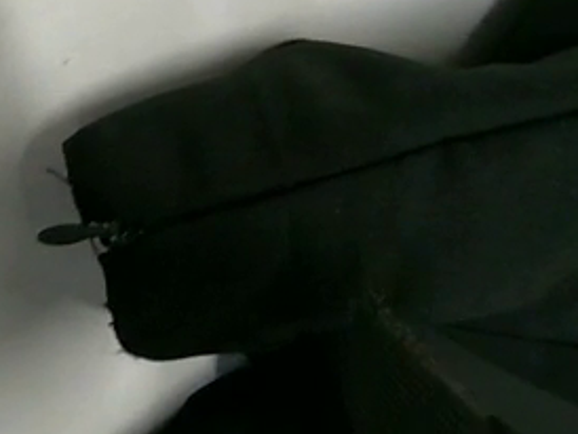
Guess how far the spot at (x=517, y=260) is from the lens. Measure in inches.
6.6 inches
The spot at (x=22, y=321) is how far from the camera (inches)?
7.0 inches
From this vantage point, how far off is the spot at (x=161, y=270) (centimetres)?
14.8 centimetres
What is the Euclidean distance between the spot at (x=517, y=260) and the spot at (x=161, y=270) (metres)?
0.070 metres
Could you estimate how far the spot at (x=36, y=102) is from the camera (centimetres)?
14.5 centimetres
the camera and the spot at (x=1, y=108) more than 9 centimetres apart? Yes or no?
yes
